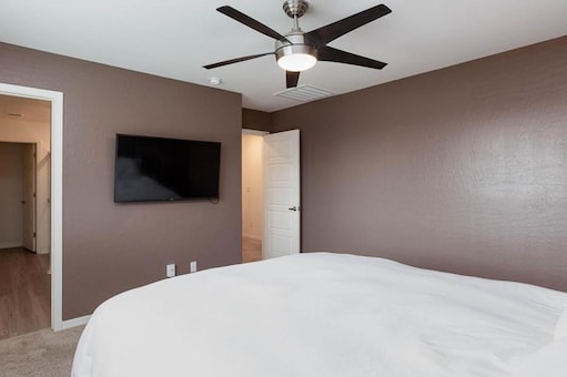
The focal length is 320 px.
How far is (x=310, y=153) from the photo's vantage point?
4.60m

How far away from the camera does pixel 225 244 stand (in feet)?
13.2

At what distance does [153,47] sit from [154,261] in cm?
213

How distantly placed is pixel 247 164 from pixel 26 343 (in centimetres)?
541

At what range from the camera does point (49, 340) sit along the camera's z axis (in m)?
2.66

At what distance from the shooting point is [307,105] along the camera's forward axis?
4.61 m

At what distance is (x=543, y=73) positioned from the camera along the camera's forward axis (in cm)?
270

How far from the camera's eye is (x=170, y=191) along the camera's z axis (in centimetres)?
349

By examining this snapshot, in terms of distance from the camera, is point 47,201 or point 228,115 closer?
point 228,115

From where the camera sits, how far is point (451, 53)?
2.92 m

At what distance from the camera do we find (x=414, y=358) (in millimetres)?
1026

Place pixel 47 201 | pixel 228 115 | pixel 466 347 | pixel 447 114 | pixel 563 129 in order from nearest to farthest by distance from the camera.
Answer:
pixel 466 347 < pixel 563 129 < pixel 447 114 < pixel 228 115 < pixel 47 201

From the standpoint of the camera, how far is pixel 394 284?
177 centimetres

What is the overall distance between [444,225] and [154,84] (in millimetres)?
3371

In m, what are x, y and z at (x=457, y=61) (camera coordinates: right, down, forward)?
(1.68, -1.23, 3.10)

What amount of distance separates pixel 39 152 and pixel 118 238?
3585mm

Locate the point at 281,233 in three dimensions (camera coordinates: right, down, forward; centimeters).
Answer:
(-4, 67, 481)

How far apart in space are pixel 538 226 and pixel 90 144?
4070mm

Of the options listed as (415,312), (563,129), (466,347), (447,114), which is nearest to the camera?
(466,347)

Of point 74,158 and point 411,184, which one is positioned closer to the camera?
point 74,158

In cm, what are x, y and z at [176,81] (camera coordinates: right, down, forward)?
(-120, -121, 358)

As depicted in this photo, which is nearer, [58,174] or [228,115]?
[58,174]

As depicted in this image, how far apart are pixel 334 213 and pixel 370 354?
3256mm
